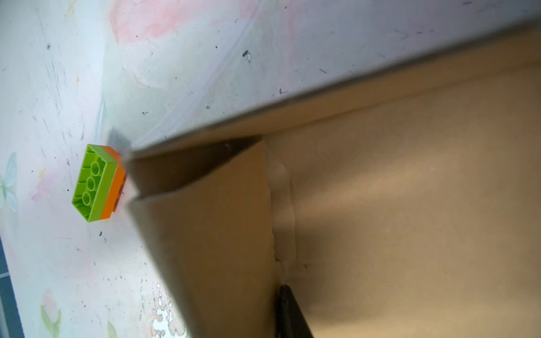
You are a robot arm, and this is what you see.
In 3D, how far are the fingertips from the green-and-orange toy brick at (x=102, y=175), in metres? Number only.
0.178
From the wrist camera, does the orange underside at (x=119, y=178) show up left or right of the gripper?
left
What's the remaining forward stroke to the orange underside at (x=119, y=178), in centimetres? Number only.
11.3
